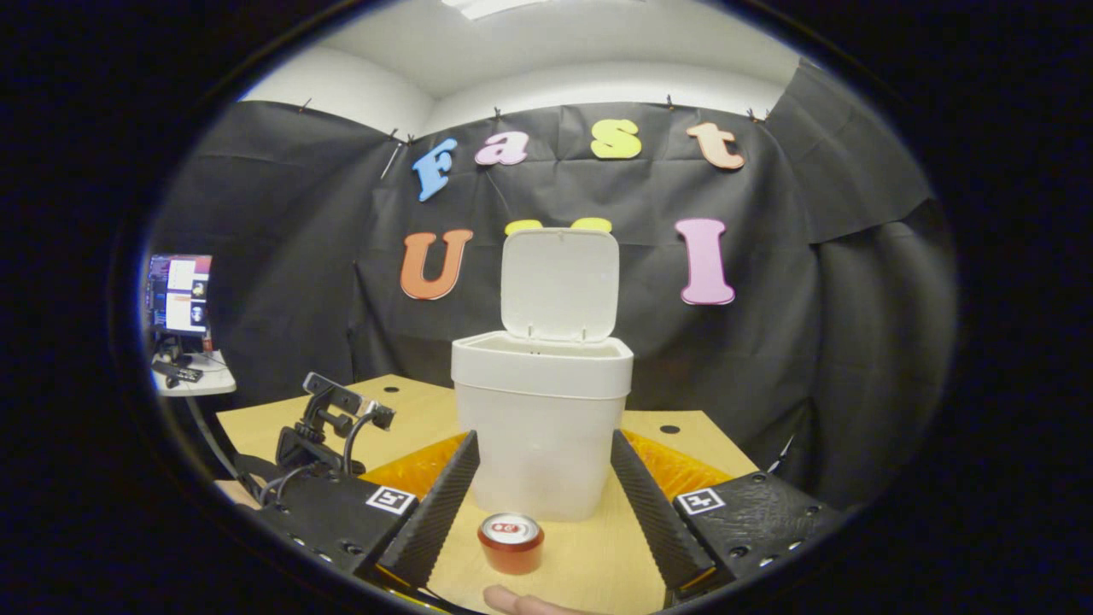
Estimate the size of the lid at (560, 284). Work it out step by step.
True size ≈ 19.1 cm
Edges: (500, 284), (617, 284)
Apparent size = 617 − 500 = 117 px
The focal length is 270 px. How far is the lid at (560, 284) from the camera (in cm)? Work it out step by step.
Distance from the camera = focal length × true size ÷ apparent size = 270 × 19.1 ÷ 117 = 44.1 cm
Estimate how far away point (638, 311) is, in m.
0.763
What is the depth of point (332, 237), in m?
0.829
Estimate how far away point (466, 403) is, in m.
0.270
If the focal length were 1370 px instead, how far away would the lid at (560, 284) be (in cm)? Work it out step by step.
Distance from the camera = focal length × true size ÷ apparent size = 1370 × 19.1 ÷ 117 = 223.6 cm
